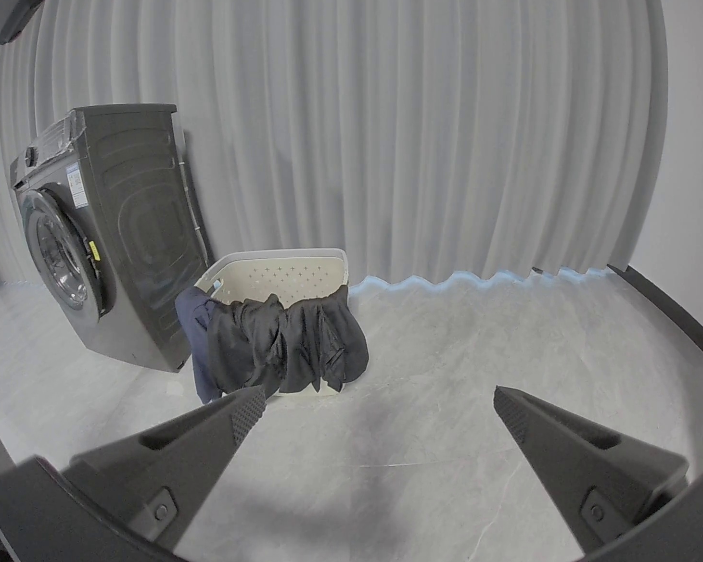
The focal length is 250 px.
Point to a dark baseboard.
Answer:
(681, 319)

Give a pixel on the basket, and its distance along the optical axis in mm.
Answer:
(282, 269), 744 mm

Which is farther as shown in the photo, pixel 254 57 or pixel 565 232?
pixel 565 232

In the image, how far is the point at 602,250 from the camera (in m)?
0.97

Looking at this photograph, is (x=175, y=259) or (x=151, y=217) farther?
(x=175, y=259)

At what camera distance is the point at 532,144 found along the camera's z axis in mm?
773

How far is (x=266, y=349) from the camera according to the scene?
509mm

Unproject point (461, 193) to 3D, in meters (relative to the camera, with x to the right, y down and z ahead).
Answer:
(0.432, -0.342, 0.895)

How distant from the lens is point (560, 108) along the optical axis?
64.5 centimetres

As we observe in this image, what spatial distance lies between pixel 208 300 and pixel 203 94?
2.801 feet

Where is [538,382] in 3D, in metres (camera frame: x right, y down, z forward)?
(0.578, 0.331, 0.635)

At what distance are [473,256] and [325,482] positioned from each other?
1.03 m

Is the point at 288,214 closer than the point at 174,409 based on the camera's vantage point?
No

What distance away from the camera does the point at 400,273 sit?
43.63 inches

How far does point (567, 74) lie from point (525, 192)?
53.2 cm

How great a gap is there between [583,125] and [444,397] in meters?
1.22

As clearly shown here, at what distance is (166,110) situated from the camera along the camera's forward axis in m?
0.62

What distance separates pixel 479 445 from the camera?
0.52 metres

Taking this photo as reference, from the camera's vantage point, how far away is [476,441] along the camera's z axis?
0.53m
